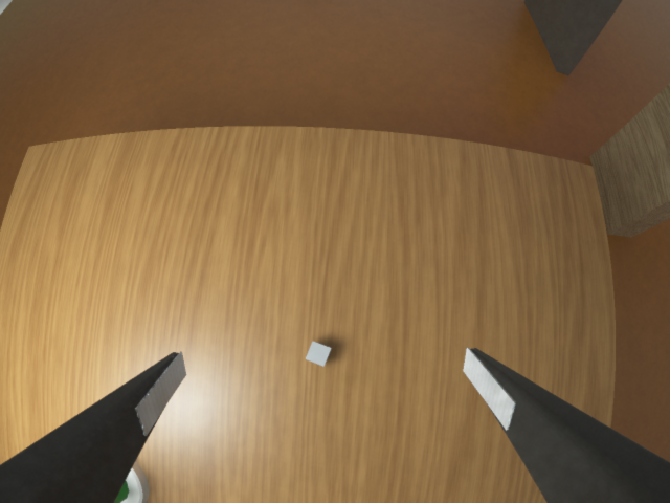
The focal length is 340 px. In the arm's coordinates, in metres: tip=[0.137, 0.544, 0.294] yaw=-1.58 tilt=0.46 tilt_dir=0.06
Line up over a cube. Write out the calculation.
Cube: at (318, 353)
Where the gripper would land: (332, 351)
Error right in the picture: about -0.014 m
Error up in the picture: about -0.002 m
Picture right, in the arm's axes = (cos(yaw), sin(yaw)) = (cos(-1.58), sin(-1.58)) = (-0.009, -1.000)
Picture up, in the arm's axes = (-sin(yaw), cos(yaw)) = (1.000, -0.009)
Move = error right * picture right + error up * picture up = -0.014 * (-0.009, -1.000) + (-0.002) * (1.000, -0.009) = (-0.002, 0.014) m
New position = tip + move = (0.137, 0.544) + (-0.002, 0.014) = (0.135, 0.558) m
Distance to move = sqrt((-0.002)^2 + 0.014^2) = 0.014 m
Lined up already (within 0.02 m)? 0.014 < 0.02, so yes
